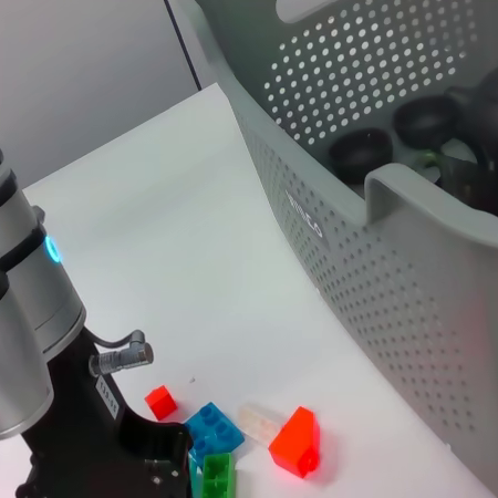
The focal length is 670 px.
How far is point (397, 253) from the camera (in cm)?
25.7
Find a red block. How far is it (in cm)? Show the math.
Pixel: (161, 401)
Edges: (152, 390), (169, 415)
Apparent size = sqrt((169 - 152)^2 + (415 - 390)^2) = 30 px
Actual size: about 1.9 cm
Distance = focal length * actual size / apparent size = 670 * 1.9 / 30 = 42.4 cm
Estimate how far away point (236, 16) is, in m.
0.470
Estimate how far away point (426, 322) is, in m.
0.274
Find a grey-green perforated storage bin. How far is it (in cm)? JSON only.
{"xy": [382, 245], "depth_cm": 26.7}
